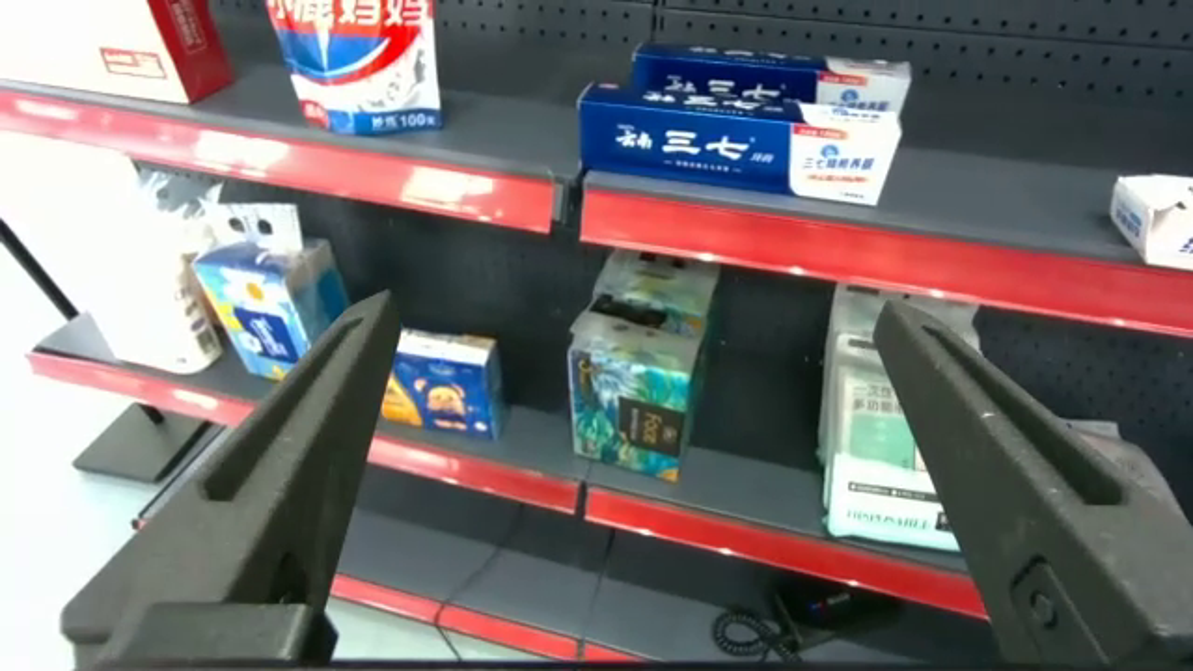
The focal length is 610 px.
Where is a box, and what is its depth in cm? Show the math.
Location: (755, 75)
Opposite edges: (633, 66), (908, 88)
Span in pixels = √((908 - 633)² + (88 - 66)²) = 276 px
Physical span ≈ 22.8 cm
Depth = focal length × physical span / span in pixels = 610 × 22.8 / 276 = 50.4 cm
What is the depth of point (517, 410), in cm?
82.3
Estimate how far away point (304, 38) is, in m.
0.48
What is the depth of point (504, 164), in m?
0.48
